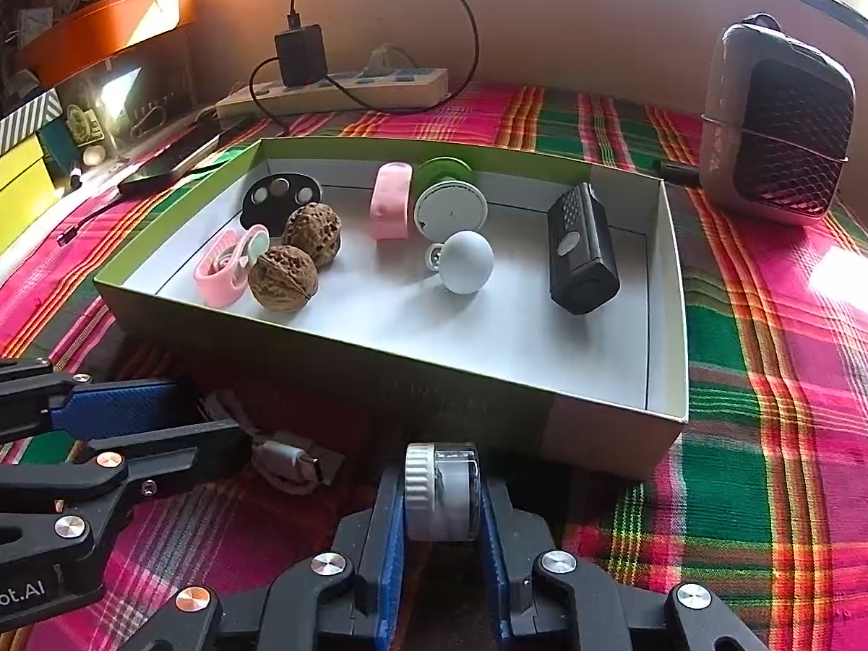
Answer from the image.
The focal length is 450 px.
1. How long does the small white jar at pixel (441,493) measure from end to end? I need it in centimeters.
approx. 2.5cm
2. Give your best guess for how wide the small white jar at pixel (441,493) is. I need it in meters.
approx. 0.018m
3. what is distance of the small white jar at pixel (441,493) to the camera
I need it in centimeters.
approx. 10.4cm
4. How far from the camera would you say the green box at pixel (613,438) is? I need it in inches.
approx. 4.6in
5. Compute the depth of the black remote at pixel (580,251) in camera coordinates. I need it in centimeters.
approx. 16.5cm
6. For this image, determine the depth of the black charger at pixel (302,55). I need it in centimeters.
approx. 36.4cm
